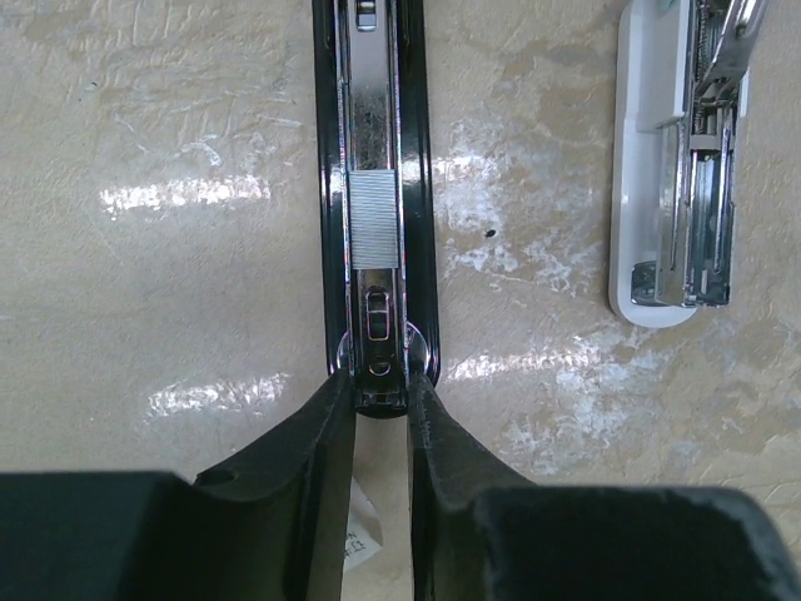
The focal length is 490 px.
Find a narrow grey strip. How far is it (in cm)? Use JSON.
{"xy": [373, 203], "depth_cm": 14.8}
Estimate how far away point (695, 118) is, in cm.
13.4
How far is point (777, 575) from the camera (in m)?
0.030
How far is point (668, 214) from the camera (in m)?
0.141
